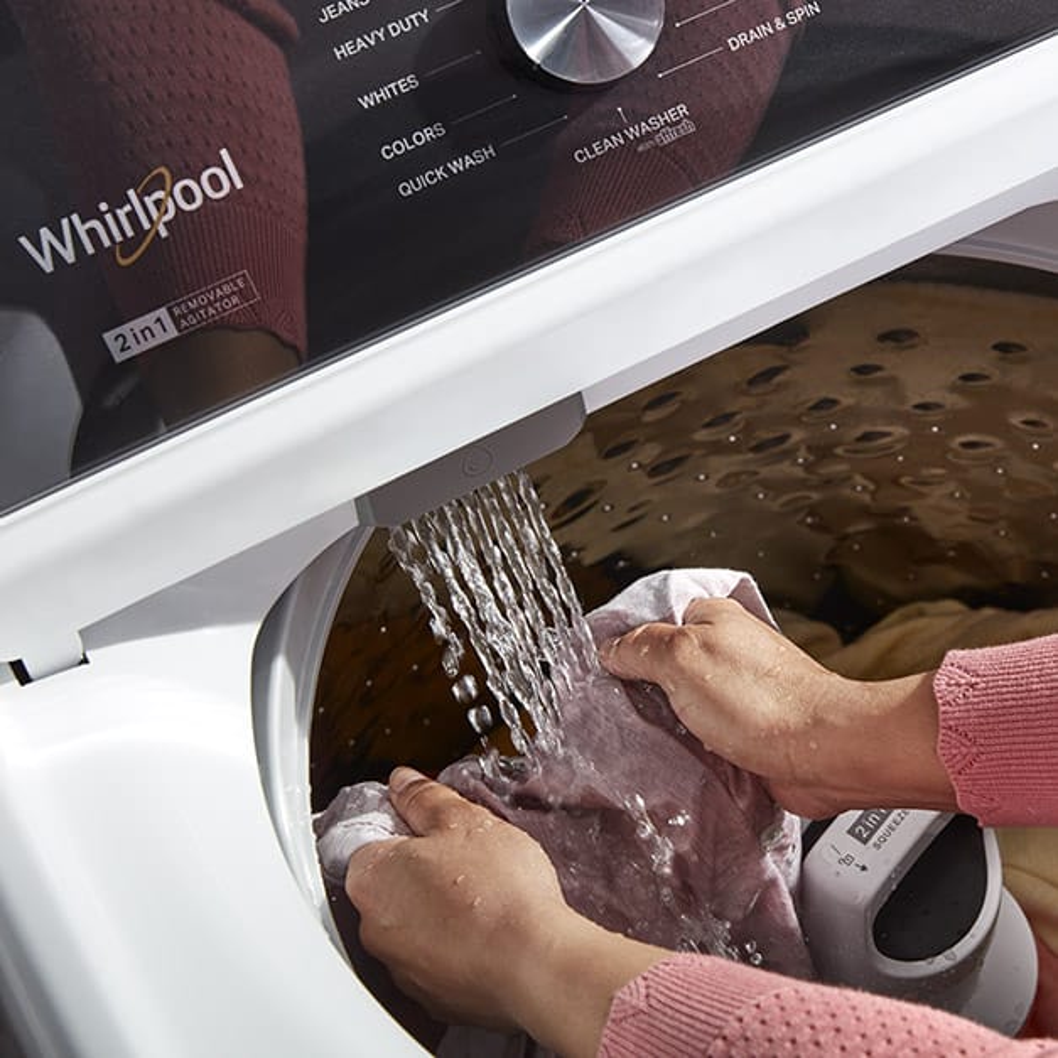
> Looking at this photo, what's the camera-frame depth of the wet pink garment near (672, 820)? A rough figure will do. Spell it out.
one hundred seventy centimetres
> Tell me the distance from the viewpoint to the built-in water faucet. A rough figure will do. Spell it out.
one hundred forty centimetres
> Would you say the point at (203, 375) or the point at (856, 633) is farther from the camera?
the point at (856, 633)
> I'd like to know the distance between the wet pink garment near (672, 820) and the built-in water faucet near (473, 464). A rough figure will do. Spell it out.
forty-three centimetres
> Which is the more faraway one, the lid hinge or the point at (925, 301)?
the point at (925, 301)
